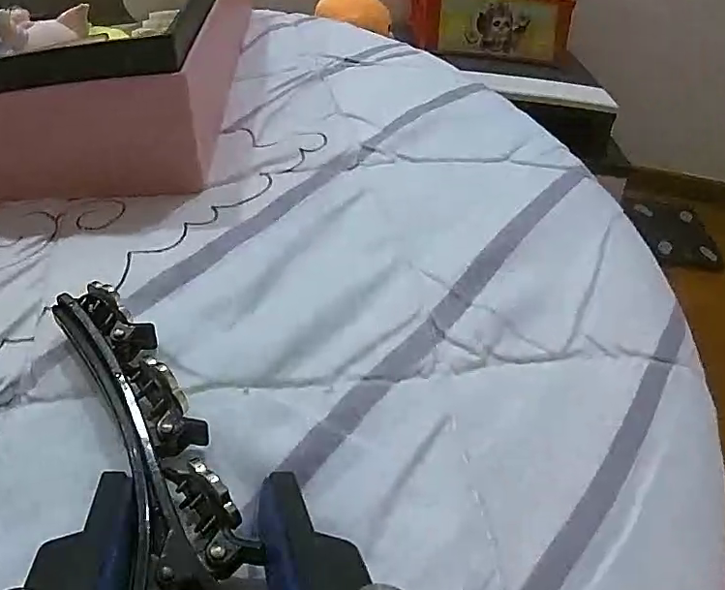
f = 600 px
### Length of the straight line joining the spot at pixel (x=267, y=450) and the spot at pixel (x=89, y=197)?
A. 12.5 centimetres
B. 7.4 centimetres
A. 12.5 centimetres

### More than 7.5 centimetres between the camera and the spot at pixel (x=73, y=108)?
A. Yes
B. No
A. Yes

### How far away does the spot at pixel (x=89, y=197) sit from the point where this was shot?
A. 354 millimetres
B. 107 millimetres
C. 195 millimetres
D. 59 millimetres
C. 195 millimetres

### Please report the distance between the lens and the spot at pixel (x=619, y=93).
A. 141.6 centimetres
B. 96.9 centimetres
A. 141.6 centimetres

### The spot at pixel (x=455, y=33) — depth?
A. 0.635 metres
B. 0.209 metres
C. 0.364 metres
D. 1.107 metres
D. 1.107 metres

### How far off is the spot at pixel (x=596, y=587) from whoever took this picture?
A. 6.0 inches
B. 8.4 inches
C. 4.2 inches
C. 4.2 inches

